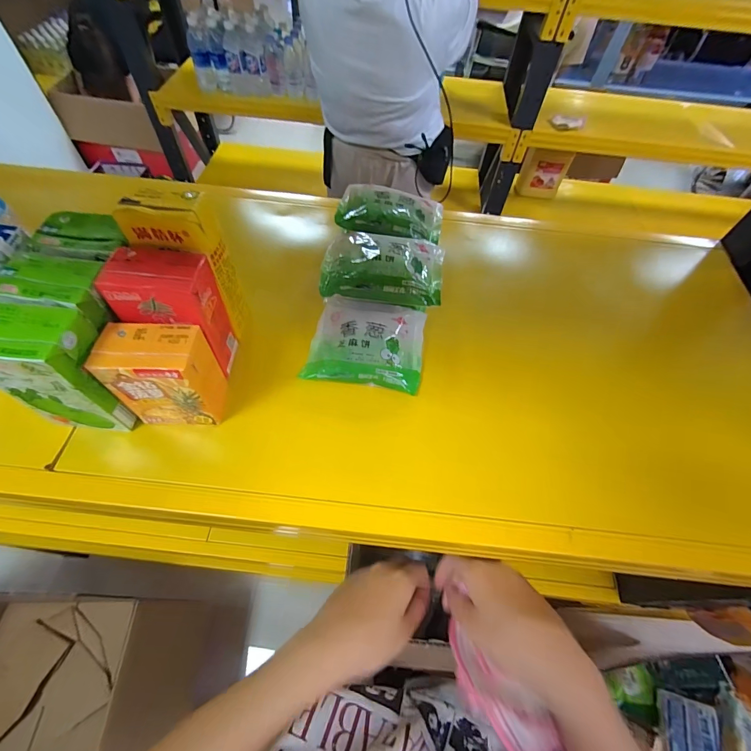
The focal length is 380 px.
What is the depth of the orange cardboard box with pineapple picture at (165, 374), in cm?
29.0
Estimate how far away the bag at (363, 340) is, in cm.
34.8
